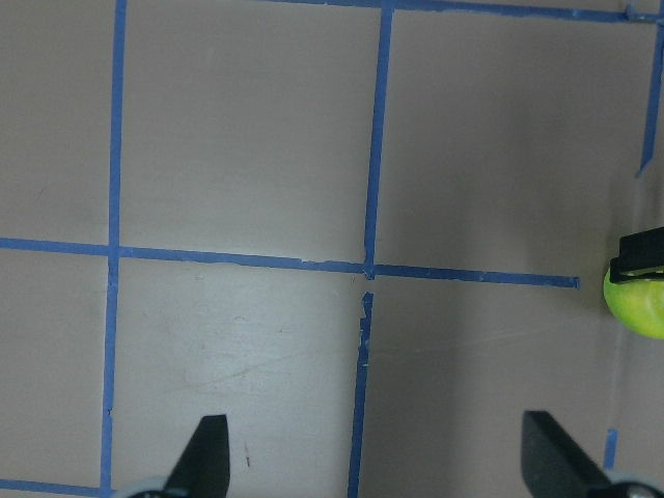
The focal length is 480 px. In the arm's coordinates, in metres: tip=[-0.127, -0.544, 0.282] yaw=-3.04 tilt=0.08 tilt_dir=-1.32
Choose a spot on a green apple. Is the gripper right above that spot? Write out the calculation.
Green apple: at (635, 301)
Going straight down, the gripper lands at: (355, 302)
Gap right in the image ~ 0.225 m
Gap up in the image ~ 0.004 m
Image right, in the arm's axes = (cos(yaw), sin(yaw)) = (cos(-3.04), sin(-3.04)) = (-0.995, -0.101)
Image up, in the arm's axes = (-sin(yaw), cos(yaw)) = (0.101, -0.995)
Move = gap right * image right + gap up * image up = 0.225 * (-0.995, -0.101) + 0.004 * (0.101, -0.995) = (-0.223, -0.027) m
Target = tip + move = (-0.127, -0.544) + (-0.223, -0.027) = (-0.350, -0.571) m
Distance to move = sqrt((-0.223)**2 + (-0.027)**2) = 0.225 m
Lined up (within 0.02 m)? 0.225 >= 0.02, so no
